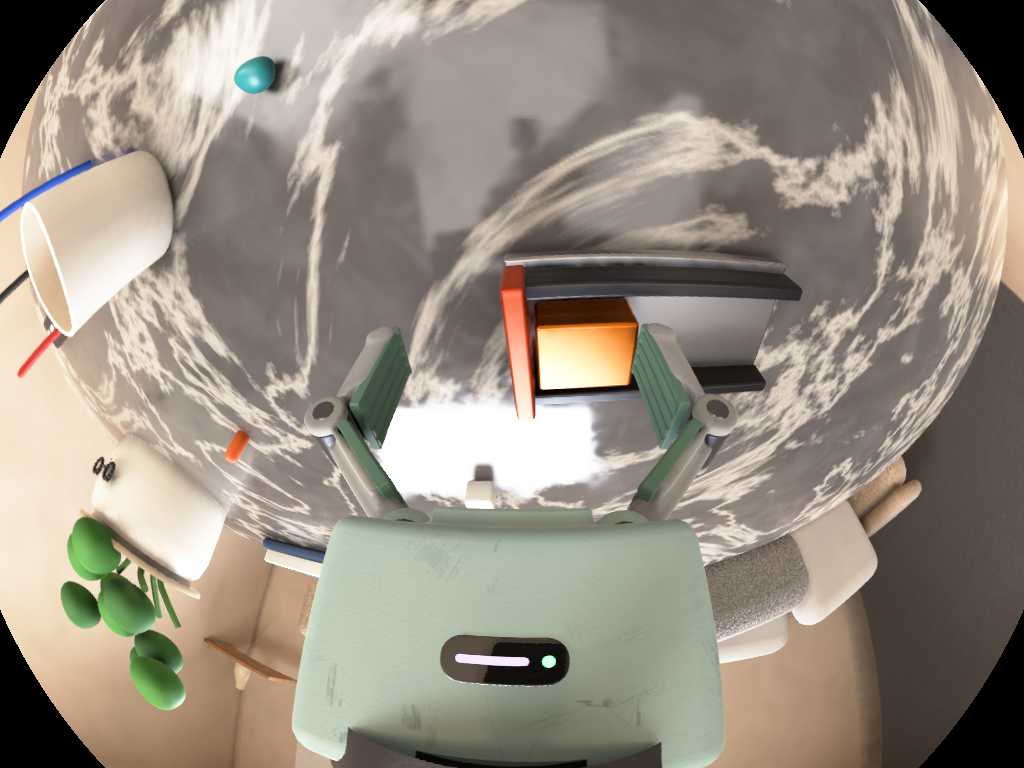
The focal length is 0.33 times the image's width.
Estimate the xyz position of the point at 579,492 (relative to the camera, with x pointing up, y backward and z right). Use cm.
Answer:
(-10.2, -30.1, 6.3)

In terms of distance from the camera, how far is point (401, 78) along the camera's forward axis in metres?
0.095

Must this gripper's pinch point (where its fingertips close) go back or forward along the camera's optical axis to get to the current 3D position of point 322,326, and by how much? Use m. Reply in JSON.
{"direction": "forward", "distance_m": 0.049}

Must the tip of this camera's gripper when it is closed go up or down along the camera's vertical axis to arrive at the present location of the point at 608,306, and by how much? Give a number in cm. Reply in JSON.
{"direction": "up", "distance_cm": 2.0}

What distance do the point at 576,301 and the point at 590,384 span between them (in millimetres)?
40

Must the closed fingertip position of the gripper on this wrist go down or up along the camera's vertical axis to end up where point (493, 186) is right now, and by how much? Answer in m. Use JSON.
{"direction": "up", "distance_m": 0.072}

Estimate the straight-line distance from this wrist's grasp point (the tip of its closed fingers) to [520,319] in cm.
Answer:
1.1

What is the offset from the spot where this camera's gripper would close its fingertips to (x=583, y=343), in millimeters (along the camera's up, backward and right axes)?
(2, -6, 27)

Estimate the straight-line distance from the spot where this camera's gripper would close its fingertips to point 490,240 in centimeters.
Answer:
5.6

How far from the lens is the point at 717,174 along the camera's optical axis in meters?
0.116

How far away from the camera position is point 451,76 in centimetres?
9.6

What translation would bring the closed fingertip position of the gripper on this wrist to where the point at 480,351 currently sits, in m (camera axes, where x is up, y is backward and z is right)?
(0.004, -0.059, -0.022)

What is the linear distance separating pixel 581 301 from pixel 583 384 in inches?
1.54

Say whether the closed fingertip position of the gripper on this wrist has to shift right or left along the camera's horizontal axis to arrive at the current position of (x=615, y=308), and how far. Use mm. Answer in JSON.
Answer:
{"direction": "right", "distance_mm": 43}

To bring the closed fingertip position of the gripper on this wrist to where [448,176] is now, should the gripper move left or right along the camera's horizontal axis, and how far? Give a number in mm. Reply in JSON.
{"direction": "left", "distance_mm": 31}

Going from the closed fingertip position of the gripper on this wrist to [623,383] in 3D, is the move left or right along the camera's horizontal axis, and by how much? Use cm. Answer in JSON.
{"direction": "right", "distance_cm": 5.0}

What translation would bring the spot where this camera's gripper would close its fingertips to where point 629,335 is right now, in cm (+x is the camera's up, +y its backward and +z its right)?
(0.6, -0.2, 4.7)

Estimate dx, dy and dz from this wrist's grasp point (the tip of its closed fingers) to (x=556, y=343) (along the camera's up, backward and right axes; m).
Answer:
(0.002, -0.007, 0.016)

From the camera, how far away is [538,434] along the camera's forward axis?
0.799 feet

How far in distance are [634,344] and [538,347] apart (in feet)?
0.140
